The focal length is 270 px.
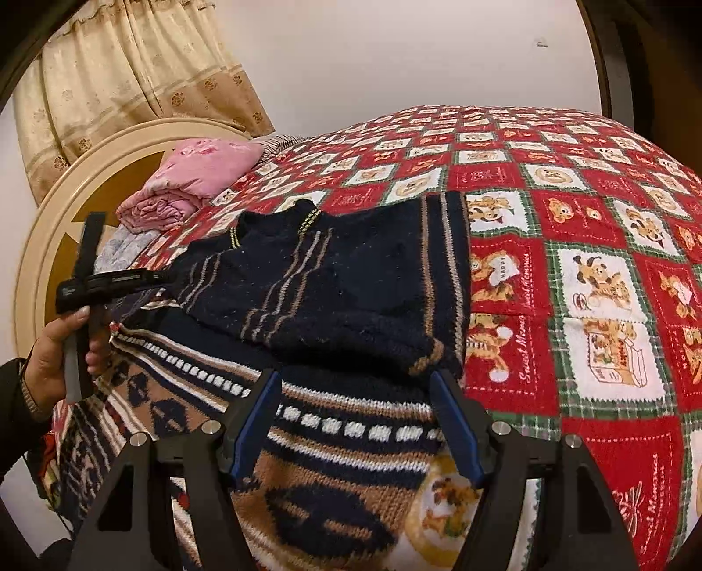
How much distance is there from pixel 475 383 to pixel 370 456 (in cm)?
6.7

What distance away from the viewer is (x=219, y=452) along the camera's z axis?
0.212 ft

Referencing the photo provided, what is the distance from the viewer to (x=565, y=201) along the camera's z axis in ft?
0.655

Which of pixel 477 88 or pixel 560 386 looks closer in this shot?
pixel 560 386

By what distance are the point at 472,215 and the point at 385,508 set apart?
247mm

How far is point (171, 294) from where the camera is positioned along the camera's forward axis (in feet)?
1.039

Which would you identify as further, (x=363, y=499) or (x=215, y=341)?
(x=215, y=341)

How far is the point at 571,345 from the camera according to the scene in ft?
0.389

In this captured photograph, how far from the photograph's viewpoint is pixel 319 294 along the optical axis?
0.663 feet

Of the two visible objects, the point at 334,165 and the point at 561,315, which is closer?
the point at 561,315

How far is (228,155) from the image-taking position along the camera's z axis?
0.883 metres

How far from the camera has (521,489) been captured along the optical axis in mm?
45

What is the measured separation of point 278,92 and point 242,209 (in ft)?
5.351

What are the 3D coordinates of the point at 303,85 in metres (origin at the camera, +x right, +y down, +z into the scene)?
(-0.354, -1.515, 1.400)

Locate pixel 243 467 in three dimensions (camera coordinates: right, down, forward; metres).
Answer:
(-0.033, 0.049, 0.064)

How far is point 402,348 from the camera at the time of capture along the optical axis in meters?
0.128

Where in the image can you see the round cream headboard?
[66, 210]

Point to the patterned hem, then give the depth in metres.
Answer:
(351,426), 0.126 metres

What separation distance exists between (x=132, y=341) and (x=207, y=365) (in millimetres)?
196

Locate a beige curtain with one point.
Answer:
[131, 79]

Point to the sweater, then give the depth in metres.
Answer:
[351, 281], 0.196 metres
